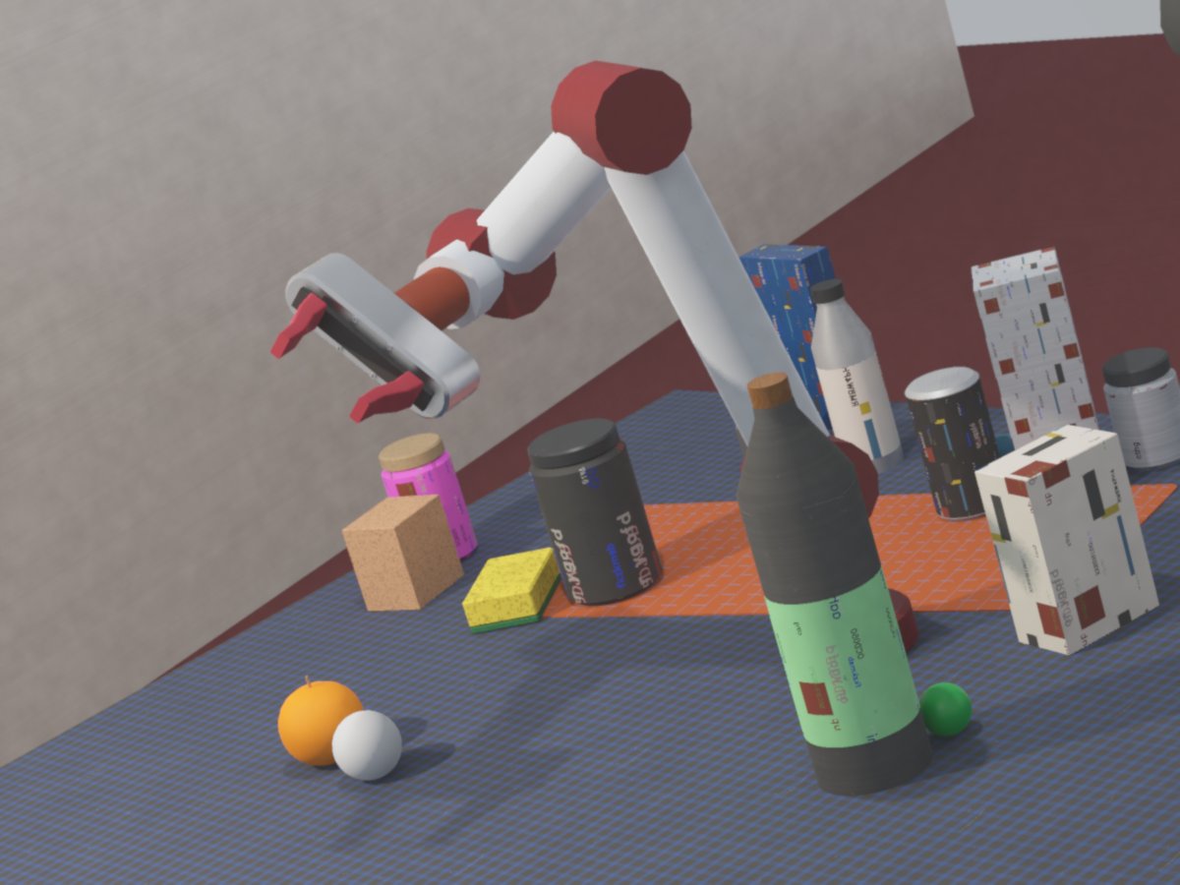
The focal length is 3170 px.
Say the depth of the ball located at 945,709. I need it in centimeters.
234
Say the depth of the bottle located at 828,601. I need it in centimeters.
226
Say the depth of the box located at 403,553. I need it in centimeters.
294
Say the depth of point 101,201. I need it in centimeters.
561
